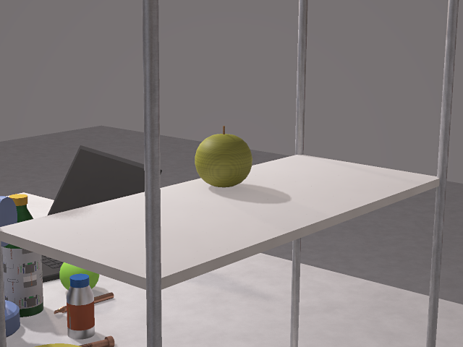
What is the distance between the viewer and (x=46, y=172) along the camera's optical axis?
569.3cm

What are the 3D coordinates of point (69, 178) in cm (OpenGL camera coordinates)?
(-37.3, -1.1, -190.9)

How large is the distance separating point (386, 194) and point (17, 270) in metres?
0.695

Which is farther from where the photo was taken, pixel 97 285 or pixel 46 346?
pixel 97 285

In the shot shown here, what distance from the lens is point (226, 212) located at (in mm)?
874

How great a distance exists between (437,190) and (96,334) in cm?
60.3

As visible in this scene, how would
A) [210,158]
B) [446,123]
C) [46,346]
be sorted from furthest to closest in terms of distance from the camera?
[46,346]
[446,123]
[210,158]

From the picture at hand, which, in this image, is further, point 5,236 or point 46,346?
point 46,346

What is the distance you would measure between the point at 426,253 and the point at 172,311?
2797mm

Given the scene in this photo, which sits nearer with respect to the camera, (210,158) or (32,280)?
(210,158)

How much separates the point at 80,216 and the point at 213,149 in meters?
0.183

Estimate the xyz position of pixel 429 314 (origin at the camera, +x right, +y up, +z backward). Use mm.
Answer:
(259, -185, -1087)

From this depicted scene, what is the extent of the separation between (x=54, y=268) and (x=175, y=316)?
32.1 cm

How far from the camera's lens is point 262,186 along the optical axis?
0.991 m

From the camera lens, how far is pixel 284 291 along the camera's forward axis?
1.529 metres

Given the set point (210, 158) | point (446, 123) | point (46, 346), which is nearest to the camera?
point (210, 158)

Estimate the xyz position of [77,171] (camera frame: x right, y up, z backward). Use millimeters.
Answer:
(-350, 4, -1894)

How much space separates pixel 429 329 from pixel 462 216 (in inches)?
147.21

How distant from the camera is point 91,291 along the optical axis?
131.6cm

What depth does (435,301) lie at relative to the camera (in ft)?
3.541

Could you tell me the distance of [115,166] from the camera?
1.797 m

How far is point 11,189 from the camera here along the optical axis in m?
5.217

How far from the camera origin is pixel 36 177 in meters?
5.539
